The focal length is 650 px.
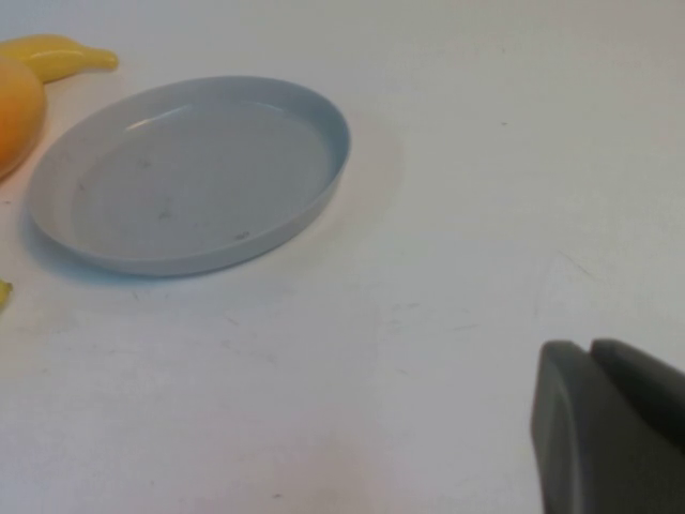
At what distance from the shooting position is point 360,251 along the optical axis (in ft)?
1.10

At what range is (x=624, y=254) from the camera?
0.32 meters

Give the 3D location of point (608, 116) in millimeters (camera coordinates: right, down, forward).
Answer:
(166, -96, 407)

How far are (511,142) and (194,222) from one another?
7.64 inches

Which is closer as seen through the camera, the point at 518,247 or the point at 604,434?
the point at 604,434

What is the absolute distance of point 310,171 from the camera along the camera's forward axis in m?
0.39

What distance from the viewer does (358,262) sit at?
0.33 metres

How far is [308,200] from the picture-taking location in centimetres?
36.4

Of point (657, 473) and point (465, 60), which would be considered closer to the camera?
point (657, 473)

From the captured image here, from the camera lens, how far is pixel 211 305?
1.034ft

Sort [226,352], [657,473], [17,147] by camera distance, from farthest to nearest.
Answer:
1. [17,147]
2. [226,352]
3. [657,473]

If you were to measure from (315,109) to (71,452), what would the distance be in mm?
253

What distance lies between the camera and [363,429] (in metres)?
0.26

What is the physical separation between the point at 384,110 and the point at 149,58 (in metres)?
0.22

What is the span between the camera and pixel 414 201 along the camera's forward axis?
0.36m

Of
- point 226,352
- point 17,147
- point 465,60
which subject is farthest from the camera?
point 465,60

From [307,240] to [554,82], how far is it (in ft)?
0.72

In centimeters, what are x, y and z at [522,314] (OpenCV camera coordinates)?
(8.2, 2.0, 29.4)

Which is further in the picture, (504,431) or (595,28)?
(595,28)

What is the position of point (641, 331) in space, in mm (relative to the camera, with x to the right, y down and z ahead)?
(129, 26, 281)

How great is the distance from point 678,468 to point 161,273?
11.13 inches

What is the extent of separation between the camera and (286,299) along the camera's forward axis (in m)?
0.31

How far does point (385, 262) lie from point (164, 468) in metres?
0.14
